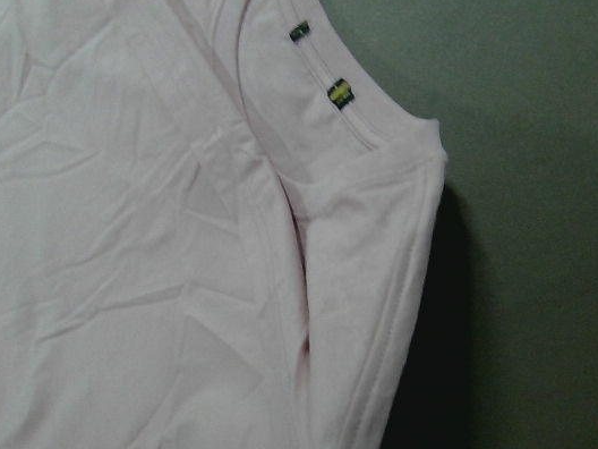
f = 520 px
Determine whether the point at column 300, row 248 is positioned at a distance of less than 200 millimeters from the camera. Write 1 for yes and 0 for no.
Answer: 0
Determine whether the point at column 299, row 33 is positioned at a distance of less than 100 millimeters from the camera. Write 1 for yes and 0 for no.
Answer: 0
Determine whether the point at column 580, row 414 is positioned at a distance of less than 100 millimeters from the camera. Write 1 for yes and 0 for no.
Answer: 0
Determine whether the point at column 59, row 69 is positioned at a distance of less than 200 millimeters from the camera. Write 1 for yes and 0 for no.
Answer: 0
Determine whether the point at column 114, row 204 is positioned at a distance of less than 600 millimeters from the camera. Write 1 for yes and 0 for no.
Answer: 1
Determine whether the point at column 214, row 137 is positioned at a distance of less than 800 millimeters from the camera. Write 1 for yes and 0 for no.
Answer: 1
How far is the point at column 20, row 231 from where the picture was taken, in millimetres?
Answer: 376
